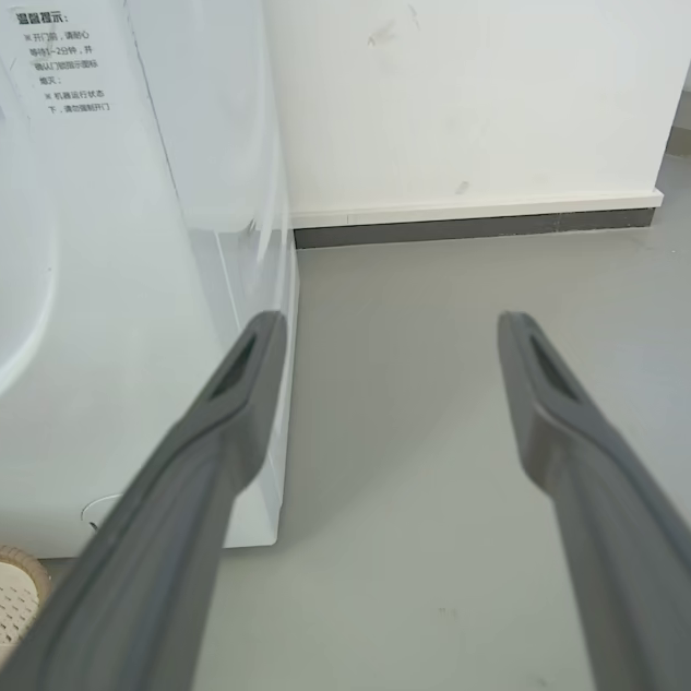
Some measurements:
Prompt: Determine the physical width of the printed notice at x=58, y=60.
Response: ~35 millimetres

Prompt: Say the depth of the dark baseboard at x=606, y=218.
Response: ~1015 millimetres

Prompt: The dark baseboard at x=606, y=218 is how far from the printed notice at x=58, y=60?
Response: ~958 millimetres

